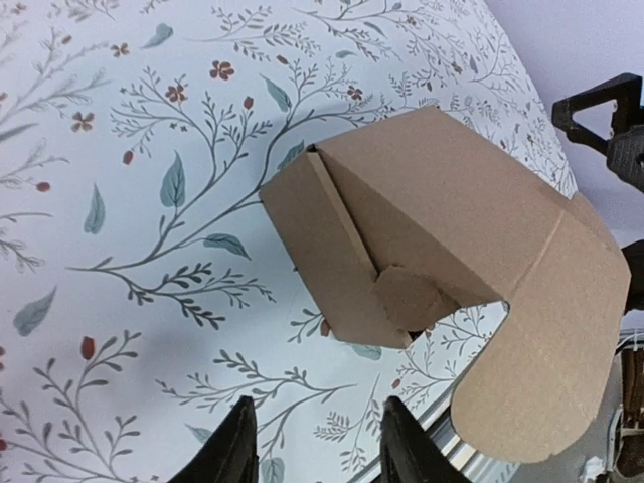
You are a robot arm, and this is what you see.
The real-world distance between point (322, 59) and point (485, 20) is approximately 15.9 inches.
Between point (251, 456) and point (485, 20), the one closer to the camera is point (251, 456).
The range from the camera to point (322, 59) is 9.5 inches.
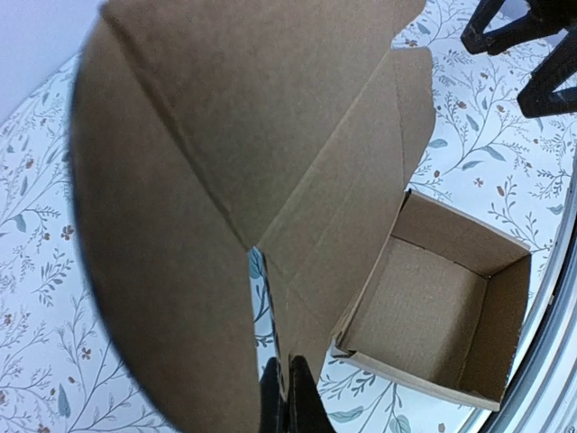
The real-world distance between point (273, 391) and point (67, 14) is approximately 23.1 inches.
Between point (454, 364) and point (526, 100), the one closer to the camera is point (526, 100).
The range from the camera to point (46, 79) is 15.2 inches.
